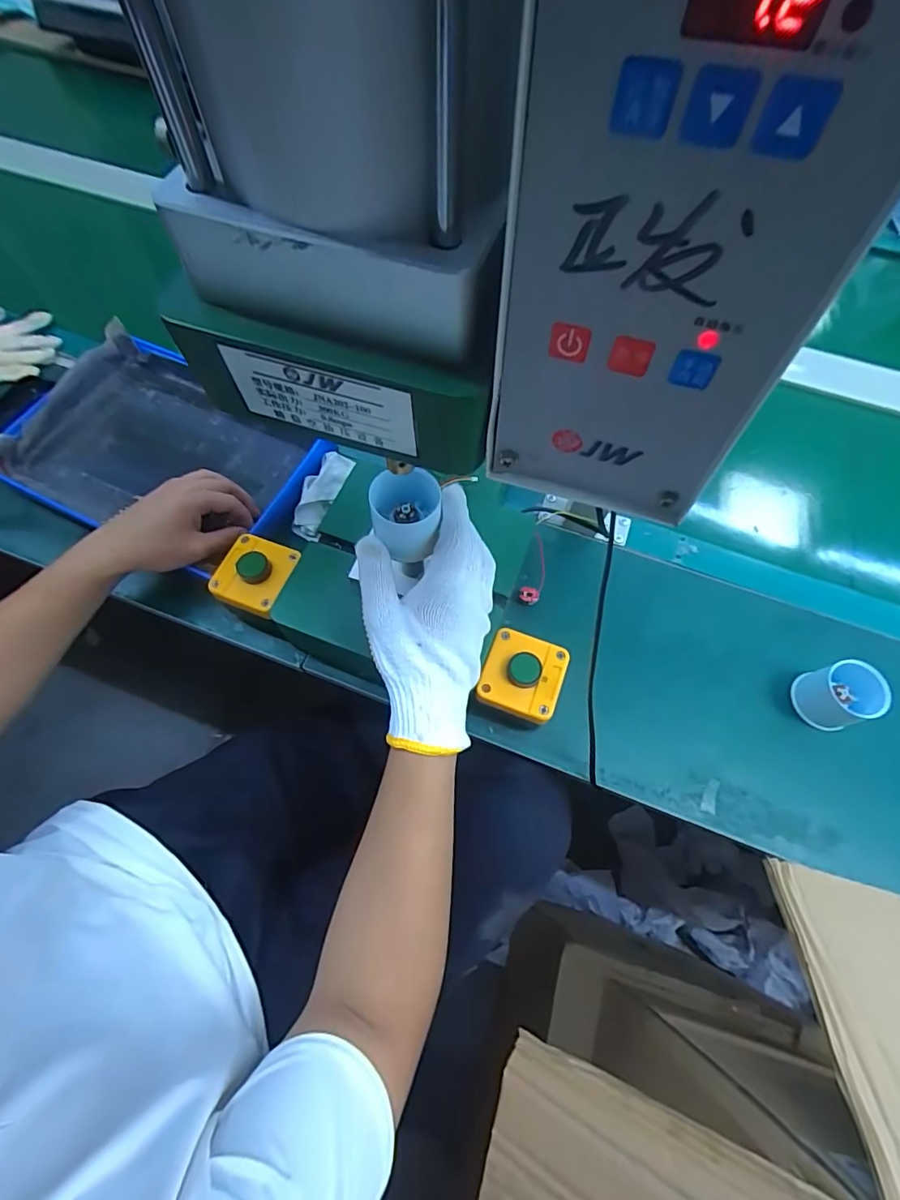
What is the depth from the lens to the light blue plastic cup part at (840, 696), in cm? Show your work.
Opposite edges: (793, 710), (888, 683)
True span across the view ≈ 9.0 cm
Span in the image = √((888 − 793)² + (710 − 683)²) = 99 px
Focal length ≈ 510 px
Depth = focal length × true span / span in the image = 510 × 9.0 / 99 = 46.4 cm
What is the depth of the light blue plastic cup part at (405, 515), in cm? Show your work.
Opposite edges: (411, 468), (411, 564)
True span across the view ≈ 7.2 cm
Span in the image = 564 − 468 = 96 px
Depth = focal length × true span / span in the image = 510 × 7.2 / 96 = 38.2 cm
